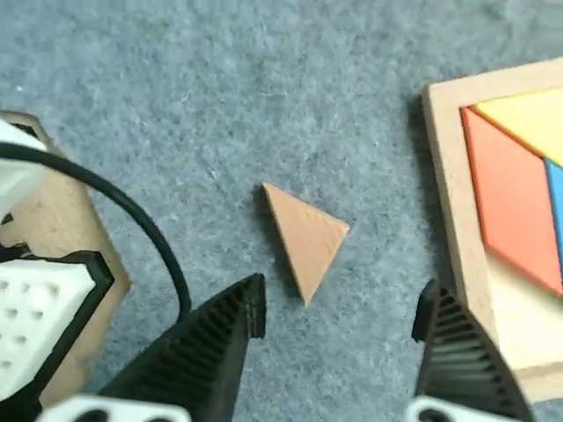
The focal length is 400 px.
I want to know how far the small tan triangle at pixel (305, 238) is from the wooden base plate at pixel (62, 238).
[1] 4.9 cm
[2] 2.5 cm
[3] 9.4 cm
[3] 9.4 cm
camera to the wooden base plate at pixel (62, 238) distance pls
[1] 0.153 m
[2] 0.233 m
[1] 0.153 m
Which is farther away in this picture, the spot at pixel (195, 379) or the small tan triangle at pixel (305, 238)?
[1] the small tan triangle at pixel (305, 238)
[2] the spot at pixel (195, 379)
[1] the small tan triangle at pixel (305, 238)
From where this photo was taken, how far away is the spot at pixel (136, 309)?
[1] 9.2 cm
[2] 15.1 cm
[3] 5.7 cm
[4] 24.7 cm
[2] 15.1 cm
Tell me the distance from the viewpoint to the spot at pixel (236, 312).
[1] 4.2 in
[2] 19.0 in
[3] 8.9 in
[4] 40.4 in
[1] 4.2 in
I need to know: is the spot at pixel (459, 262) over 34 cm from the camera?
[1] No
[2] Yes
[1] No
